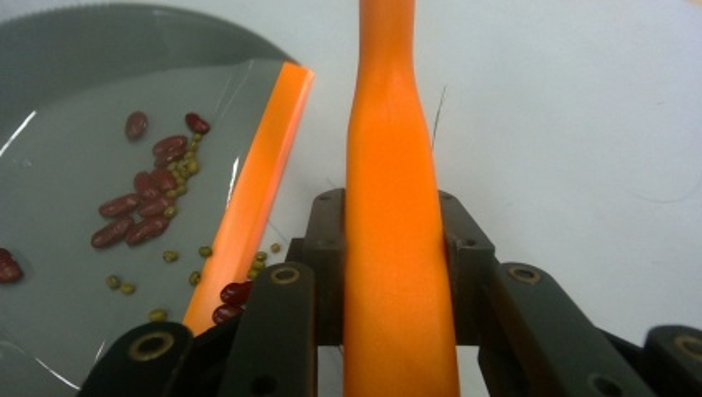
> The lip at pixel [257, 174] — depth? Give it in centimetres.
16.3 centimetres.
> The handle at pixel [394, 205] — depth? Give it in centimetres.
8.7 centimetres.
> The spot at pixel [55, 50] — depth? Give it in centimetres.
20.0 centimetres.
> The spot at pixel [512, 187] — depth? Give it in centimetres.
16.9 centimetres.
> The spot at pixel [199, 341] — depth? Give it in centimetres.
6.3 centimetres.
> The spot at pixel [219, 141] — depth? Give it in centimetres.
17.6 centimetres.
